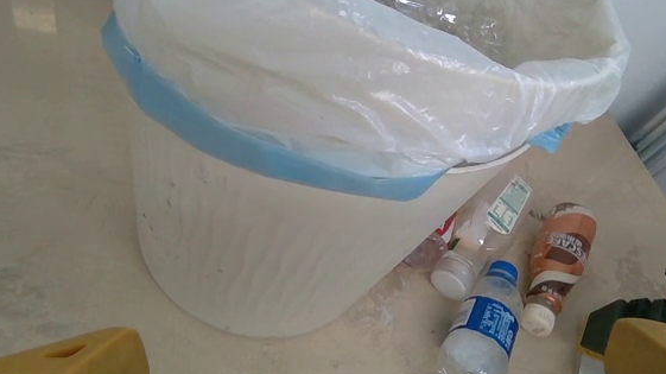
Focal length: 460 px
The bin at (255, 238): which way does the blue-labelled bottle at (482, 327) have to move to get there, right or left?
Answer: left
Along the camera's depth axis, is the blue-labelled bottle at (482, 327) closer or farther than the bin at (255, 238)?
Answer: farther
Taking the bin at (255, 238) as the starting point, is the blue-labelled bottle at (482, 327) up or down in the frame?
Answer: down
